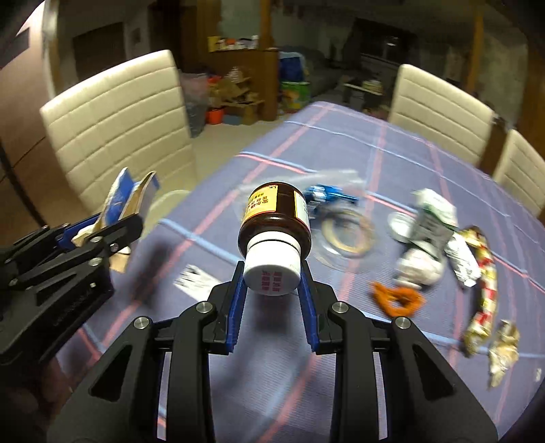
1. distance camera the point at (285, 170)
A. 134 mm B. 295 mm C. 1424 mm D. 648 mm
B
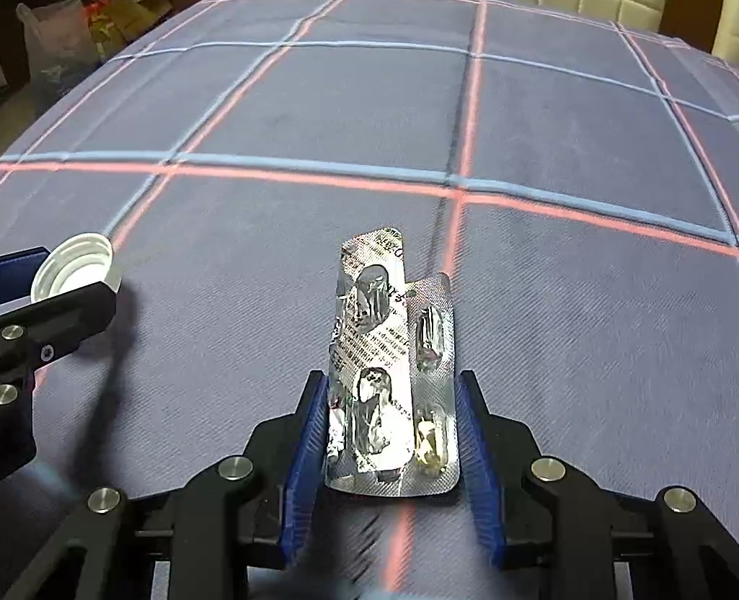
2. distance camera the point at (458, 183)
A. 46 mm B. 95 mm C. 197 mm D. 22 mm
C
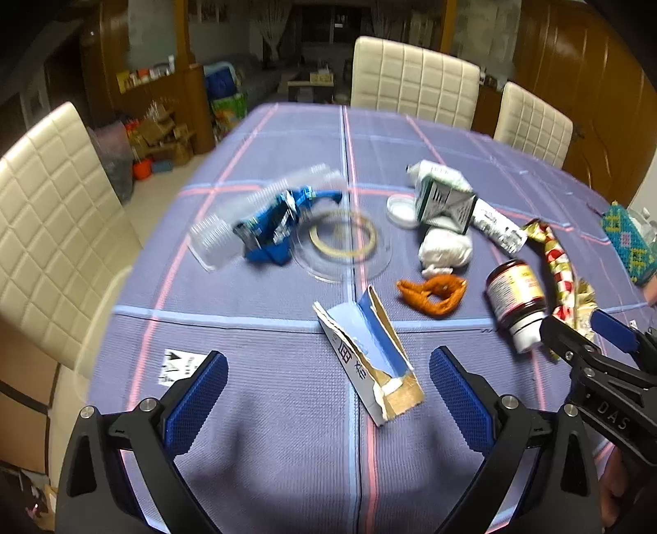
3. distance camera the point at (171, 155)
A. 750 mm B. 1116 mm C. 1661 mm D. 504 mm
C
